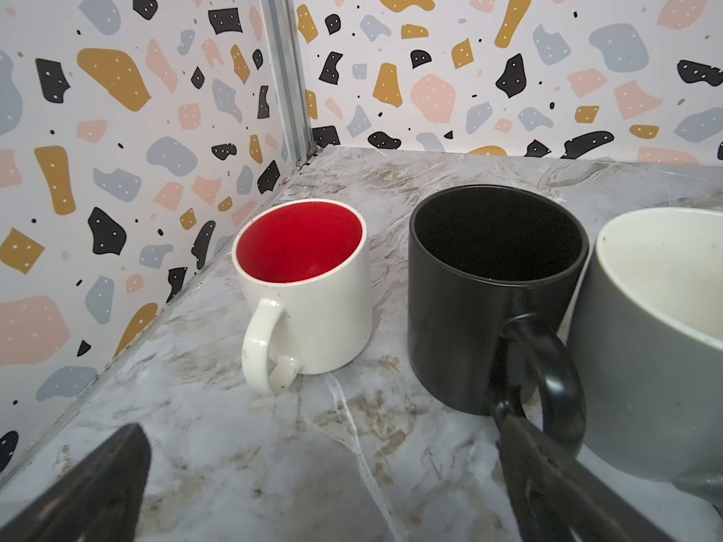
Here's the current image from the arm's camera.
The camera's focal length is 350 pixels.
1. which way to nudge the arm for the matte black mug at 484,293, left or right
Right
2. how far forward must the claw go to be level with the matte black mug at 484,293
6.2 centimeters
